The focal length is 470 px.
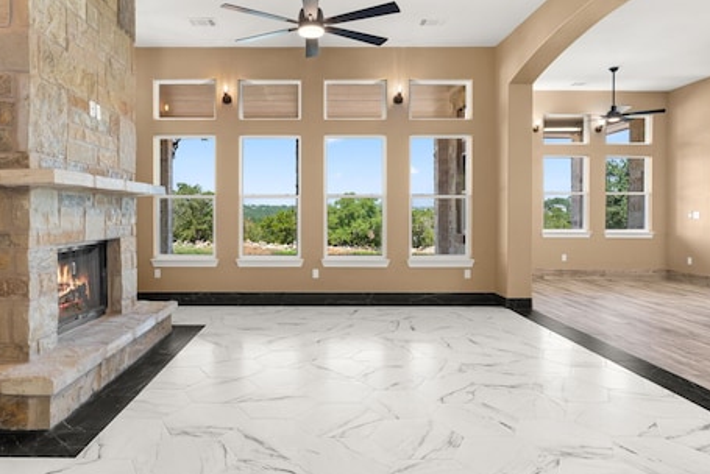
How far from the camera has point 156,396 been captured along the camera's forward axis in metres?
3.24

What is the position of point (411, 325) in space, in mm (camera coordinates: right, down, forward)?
(606, 986, 5493)

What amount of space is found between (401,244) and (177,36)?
13.4ft

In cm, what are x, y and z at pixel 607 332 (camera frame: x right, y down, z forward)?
(266, 100, 544)

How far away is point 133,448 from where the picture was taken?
253 centimetres

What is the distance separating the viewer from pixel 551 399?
3.48 m

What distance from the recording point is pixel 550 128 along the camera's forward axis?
936 centimetres

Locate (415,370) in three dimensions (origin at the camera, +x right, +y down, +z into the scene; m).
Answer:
(0.47, 1.07, 3.96)

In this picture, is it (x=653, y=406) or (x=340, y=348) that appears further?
(x=340, y=348)

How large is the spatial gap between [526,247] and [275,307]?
133 inches

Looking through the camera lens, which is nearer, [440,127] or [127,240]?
[127,240]

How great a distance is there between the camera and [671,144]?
9428mm

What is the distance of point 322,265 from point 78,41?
4071 millimetres

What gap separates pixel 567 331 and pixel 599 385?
1.69 metres

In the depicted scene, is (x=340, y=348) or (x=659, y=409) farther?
(x=340, y=348)

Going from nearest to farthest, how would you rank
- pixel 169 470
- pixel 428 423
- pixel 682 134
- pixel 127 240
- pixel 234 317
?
pixel 169 470 → pixel 428 423 → pixel 127 240 → pixel 234 317 → pixel 682 134

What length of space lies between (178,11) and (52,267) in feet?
11.3

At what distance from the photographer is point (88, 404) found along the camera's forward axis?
304 cm

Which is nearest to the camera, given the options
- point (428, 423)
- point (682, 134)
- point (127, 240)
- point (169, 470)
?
point (169, 470)

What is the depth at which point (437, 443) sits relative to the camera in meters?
2.77

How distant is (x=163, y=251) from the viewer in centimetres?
639

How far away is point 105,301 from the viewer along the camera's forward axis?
4107 millimetres

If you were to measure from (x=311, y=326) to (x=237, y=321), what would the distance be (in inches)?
34.7
